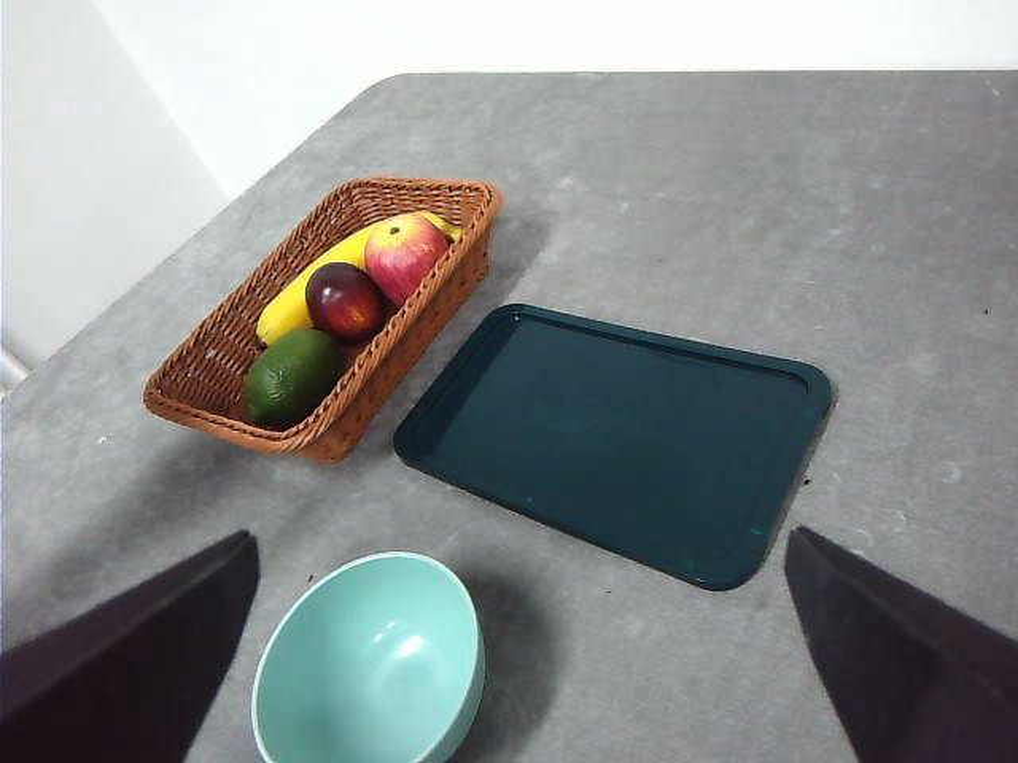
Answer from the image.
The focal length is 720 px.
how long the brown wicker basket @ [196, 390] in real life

The physical length of the brown wicker basket @ [196, 390] comes to roughly 289 mm.

